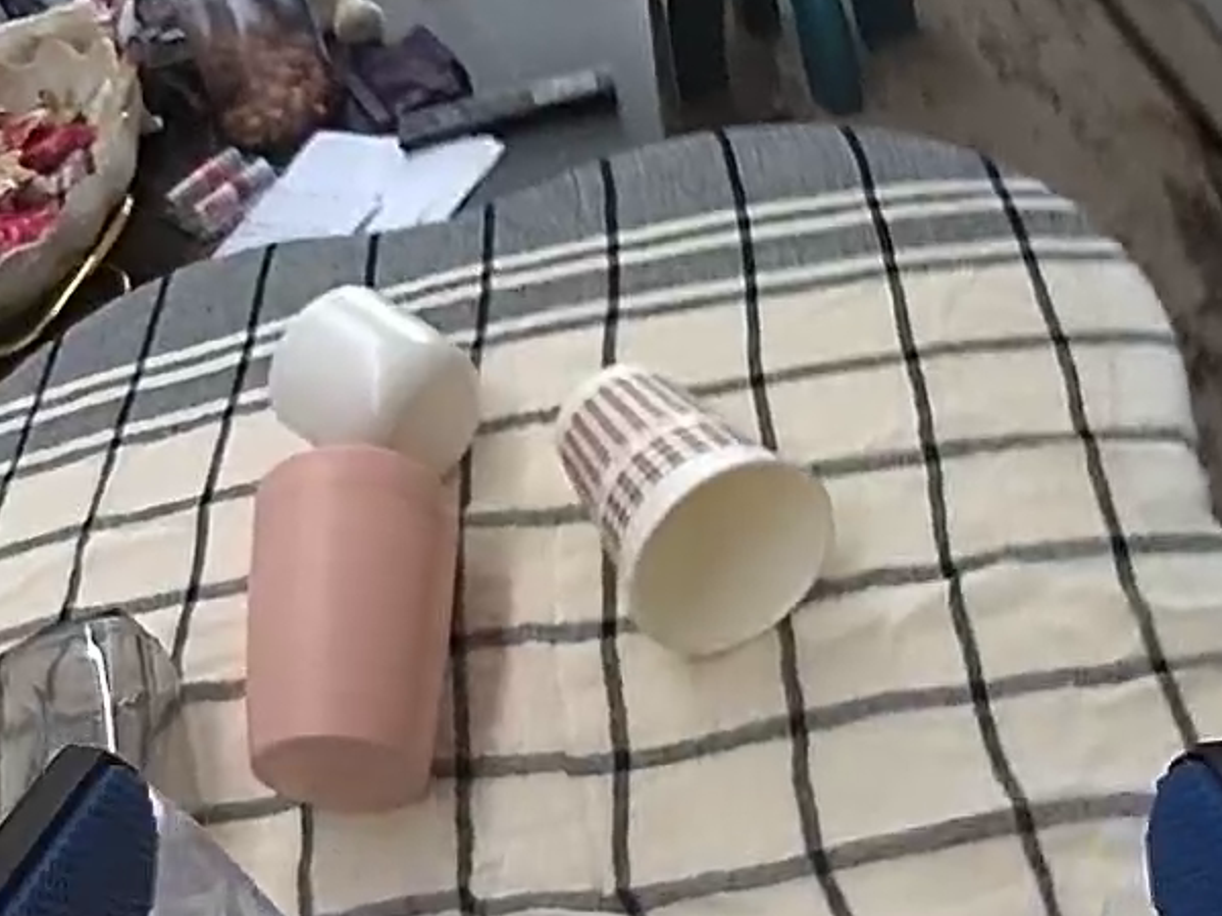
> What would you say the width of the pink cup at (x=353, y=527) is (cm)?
6.5 cm.
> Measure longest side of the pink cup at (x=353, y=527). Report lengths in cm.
12.0 cm.
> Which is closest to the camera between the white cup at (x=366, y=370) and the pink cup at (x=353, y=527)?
The pink cup.
